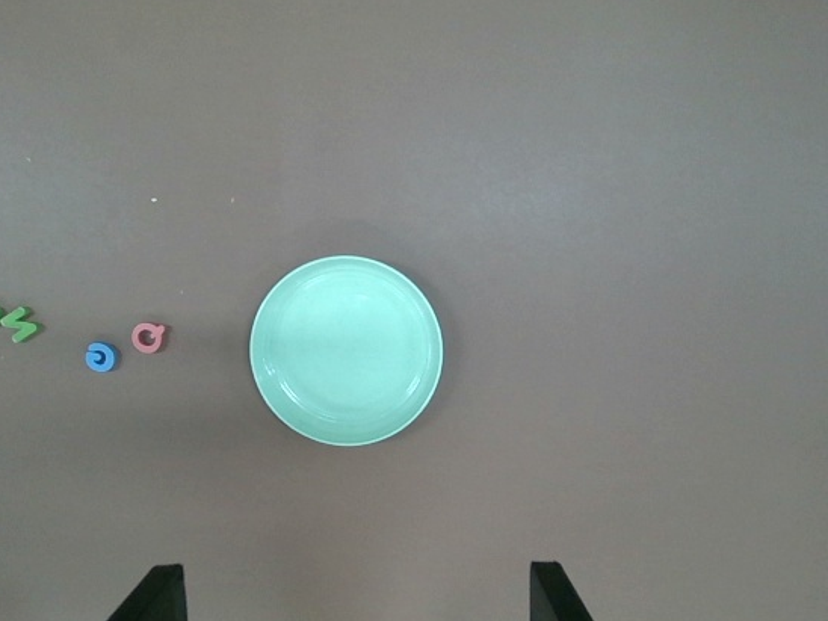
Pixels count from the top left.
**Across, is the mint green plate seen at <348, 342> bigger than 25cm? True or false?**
False

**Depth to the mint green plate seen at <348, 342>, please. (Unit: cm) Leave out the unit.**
62.0

